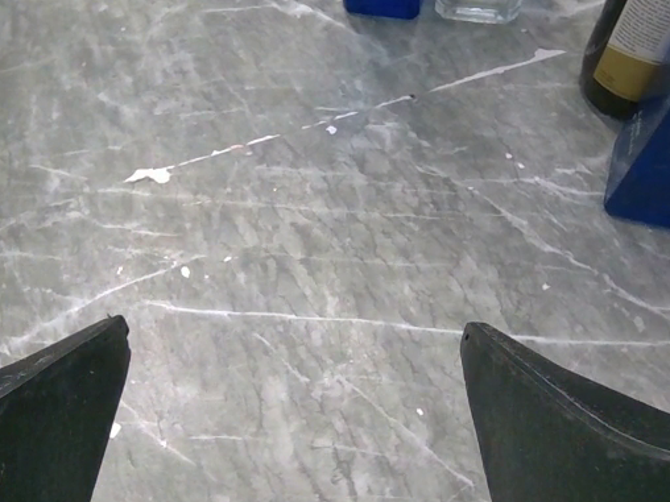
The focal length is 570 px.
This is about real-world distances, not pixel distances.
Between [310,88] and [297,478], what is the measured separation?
271 millimetres

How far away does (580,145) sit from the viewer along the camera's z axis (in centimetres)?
38.6

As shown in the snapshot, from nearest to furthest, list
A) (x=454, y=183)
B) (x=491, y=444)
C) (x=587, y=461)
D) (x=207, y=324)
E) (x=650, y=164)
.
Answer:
1. (x=587, y=461)
2. (x=491, y=444)
3. (x=650, y=164)
4. (x=207, y=324)
5. (x=454, y=183)

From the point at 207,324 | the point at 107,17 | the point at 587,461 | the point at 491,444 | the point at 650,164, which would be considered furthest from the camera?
the point at 107,17

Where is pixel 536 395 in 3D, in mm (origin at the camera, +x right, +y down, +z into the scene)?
(35, 25, 99)

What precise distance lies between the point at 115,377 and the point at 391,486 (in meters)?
0.213

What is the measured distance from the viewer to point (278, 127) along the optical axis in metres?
0.414

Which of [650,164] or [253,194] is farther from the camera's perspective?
[253,194]

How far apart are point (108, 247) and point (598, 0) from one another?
1.312 ft

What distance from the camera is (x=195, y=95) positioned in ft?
1.423

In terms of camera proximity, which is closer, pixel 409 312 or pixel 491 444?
pixel 491 444

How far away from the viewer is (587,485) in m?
0.081

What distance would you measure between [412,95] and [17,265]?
302 mm

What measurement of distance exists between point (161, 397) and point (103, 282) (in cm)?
9.1

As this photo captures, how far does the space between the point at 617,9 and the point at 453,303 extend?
0.638ft

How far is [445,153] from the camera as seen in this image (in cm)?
39.2

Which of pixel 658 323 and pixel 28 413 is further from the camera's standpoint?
pixel 658 323

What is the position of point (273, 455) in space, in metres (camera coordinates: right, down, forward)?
(-0.035, 0.116, 0.321)

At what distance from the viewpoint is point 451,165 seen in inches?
15.28

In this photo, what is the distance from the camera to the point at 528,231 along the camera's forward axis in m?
0.364

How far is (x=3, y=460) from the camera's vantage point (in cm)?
8.8

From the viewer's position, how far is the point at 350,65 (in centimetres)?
43.2

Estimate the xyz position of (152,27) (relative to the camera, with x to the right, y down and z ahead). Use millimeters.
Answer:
(-151, -184, 468)
